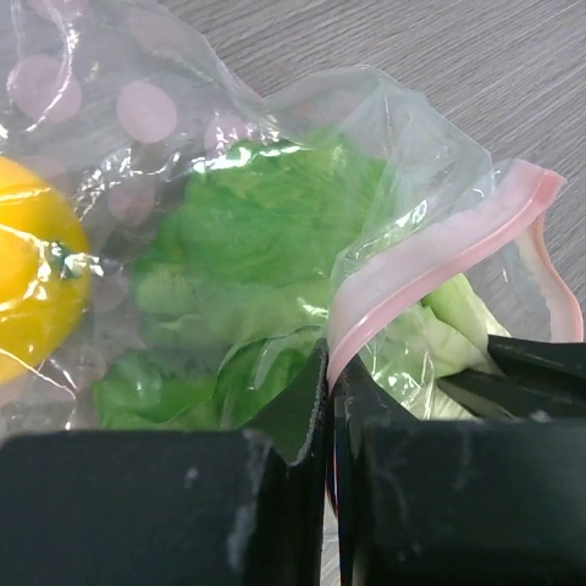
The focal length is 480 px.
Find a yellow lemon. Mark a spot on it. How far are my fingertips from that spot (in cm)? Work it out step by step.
Where the fingertips would meet: at (335, 354), depth ≈ 14.9 cm
Yellow lemon: at (21, 243), depth ≈ 16.1 cm
Forward = object depth − fingertip depth = 16.1 − 14.9 = 1.2 cm
Right of the fingertips ≈ -10.7 cm
Down from the fingertips ≈ -3.6 cm
Total distance = √(forward² + right² + down²) = √(1.2² + (-10.7)² + (-3.6)²) = 11.4 cm
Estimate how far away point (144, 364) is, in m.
0.184
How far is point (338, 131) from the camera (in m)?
0.234
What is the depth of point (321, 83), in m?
0.249
